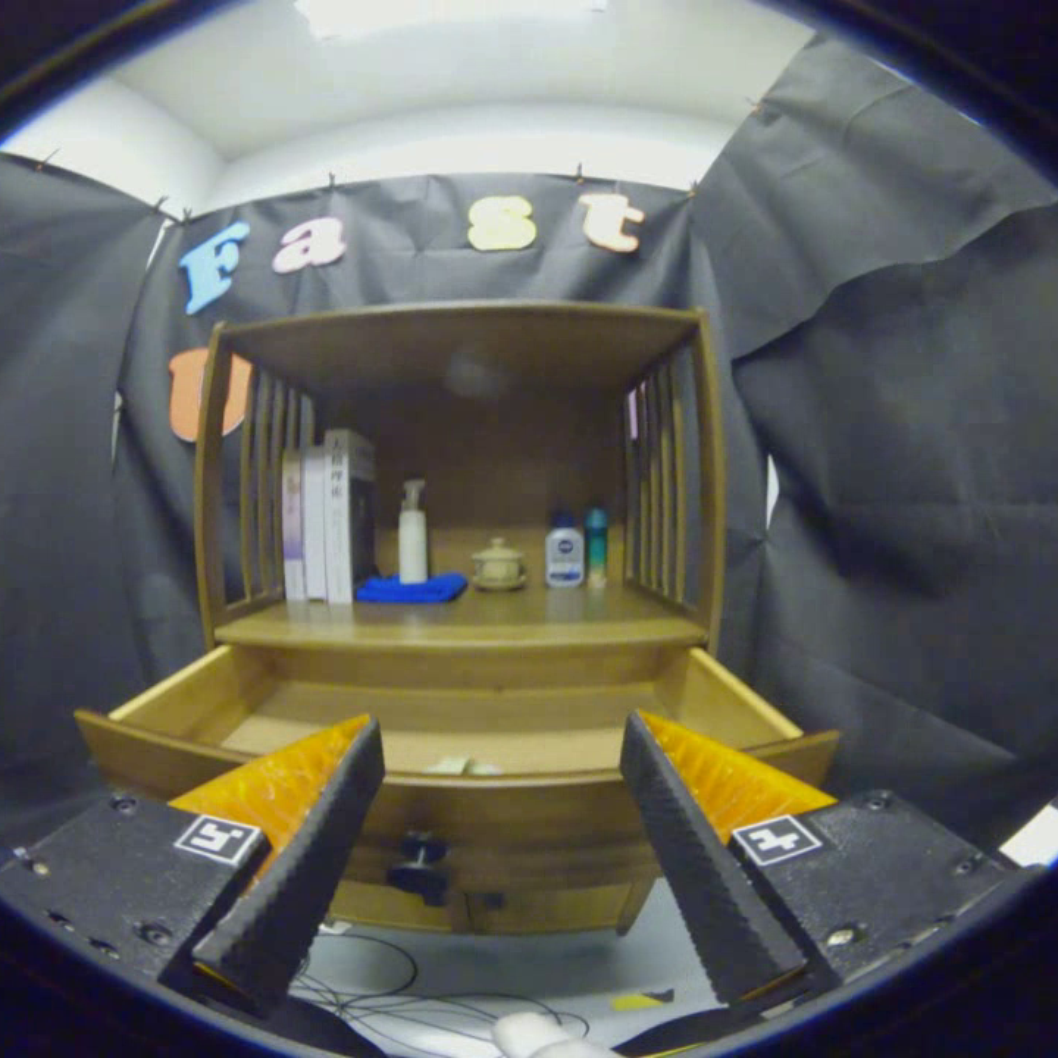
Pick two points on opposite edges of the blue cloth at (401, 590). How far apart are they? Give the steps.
Real size ≈ 16.0 cm
Edge pixels: (355, 593), (465, 586)
Apparent size = √((465 − 355)² + (593 − 586)²) = 110 px
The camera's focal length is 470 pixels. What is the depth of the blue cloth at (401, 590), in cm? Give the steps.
Distance from the camera = focal length × real size ÷ apparent size = 470 × 16.0 ÷ 110 = 68.4 cm
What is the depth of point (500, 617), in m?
0.56
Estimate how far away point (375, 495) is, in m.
0.78
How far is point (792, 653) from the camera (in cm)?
87.8
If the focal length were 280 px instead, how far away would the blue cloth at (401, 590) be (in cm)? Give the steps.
Distance from the camera = focal length × real size ÷ apparent size = 280 × 16.0 ÷ 110 = 40.7 cm
